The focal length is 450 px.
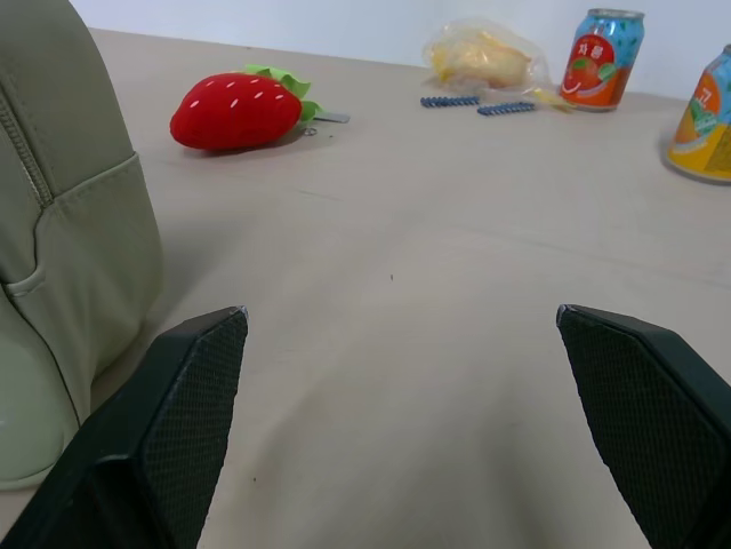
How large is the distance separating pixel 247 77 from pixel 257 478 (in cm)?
30.8

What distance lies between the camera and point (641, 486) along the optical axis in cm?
7.4

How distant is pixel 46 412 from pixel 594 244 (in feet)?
0.858

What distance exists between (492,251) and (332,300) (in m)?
0.095

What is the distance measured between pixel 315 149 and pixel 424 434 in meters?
0.252

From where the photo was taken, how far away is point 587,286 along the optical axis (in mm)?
222

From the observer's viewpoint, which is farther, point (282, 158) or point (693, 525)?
point (282, 158)

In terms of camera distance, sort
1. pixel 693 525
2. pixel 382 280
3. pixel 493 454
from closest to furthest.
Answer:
pixel 693 525
pixel 493 454
pixel 382 280

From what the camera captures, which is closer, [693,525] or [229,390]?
[693,525]

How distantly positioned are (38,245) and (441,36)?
51.3 centimetres

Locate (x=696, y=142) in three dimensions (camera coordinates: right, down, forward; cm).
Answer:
(24.9, -9.8, 32.9)

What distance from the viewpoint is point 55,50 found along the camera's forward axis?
125mm

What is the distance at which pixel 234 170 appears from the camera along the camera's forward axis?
0.319 meters

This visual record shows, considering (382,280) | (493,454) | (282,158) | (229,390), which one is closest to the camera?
(229,390)

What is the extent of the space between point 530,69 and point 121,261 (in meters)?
0.491

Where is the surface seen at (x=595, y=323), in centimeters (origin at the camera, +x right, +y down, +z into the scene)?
(4.6, 1.0, 8.8)

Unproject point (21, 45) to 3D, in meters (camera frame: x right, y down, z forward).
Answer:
(-0.087, -0.059, 0.114)

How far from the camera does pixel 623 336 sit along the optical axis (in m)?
0.078

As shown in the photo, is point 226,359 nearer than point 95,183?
Yes

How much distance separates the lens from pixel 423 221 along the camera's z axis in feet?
0.883

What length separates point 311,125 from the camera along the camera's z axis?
38.8 centimetres

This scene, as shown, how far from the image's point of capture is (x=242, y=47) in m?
0.652

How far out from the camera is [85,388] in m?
0.139
